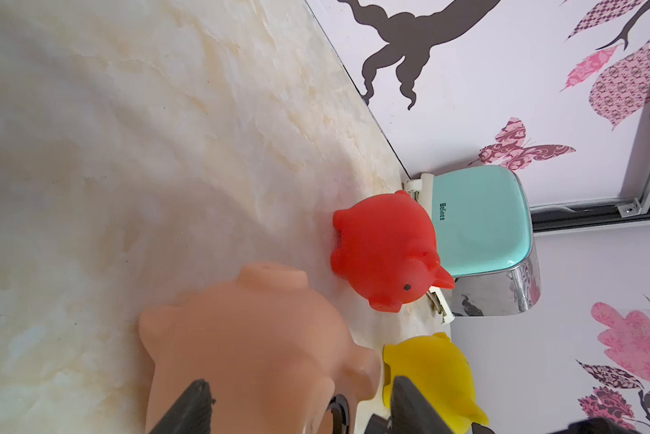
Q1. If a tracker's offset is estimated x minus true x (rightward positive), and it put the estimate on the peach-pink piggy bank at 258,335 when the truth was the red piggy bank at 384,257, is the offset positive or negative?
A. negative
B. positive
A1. A. negative

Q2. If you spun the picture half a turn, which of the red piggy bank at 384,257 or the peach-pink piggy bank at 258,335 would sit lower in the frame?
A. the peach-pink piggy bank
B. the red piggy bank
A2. B. the red piggy bank

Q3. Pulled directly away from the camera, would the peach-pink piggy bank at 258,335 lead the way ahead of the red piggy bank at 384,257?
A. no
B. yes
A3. A. no

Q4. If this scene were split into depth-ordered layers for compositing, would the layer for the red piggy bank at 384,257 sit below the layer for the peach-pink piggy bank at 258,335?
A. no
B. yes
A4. B. yes

